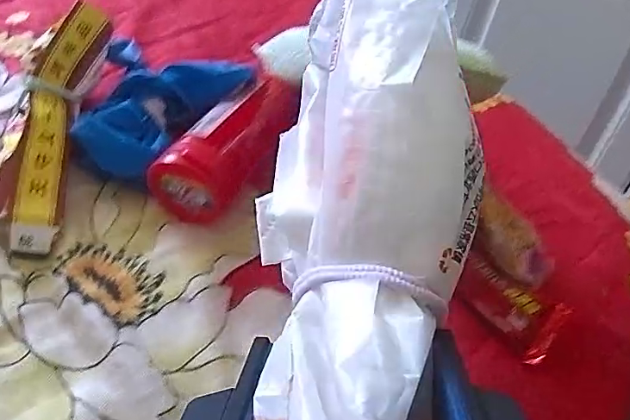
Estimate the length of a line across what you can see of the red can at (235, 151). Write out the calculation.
Real span ~ 3.4 cm
Opposite edges: (202, 118), (258, 174)
Span in pixels = sqrt((258 - 202)**2 + (174 - 118)**2) = 79 px
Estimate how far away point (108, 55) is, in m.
0.232
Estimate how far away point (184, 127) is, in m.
0.227
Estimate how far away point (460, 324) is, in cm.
20.5
